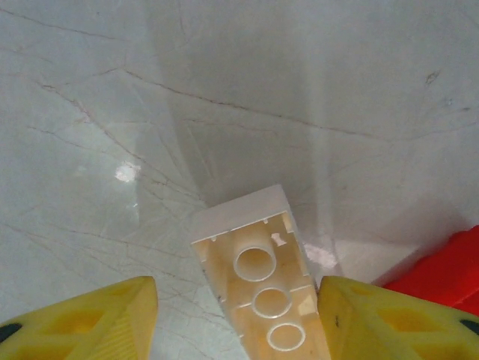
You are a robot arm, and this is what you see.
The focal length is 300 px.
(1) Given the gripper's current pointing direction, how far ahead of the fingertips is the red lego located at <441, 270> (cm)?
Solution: Depth-wise, along the approach, the red lego located at <441, 270> lies in front of the fingers by 0.9 cm.
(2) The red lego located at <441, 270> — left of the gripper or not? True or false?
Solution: false
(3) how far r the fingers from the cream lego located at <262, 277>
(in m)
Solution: The gap from the gripper tips to the cream lego located at <262, 277> is around 0.010 m.
